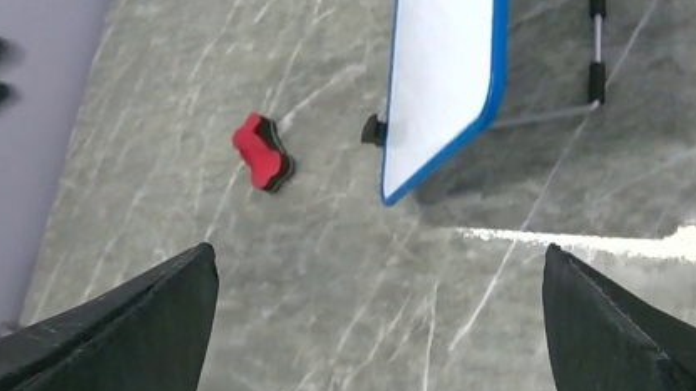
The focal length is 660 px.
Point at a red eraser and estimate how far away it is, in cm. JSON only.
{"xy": [258, 142], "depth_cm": 57.2}
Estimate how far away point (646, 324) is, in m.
0.097
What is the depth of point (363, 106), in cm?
53.7
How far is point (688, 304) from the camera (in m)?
0.357
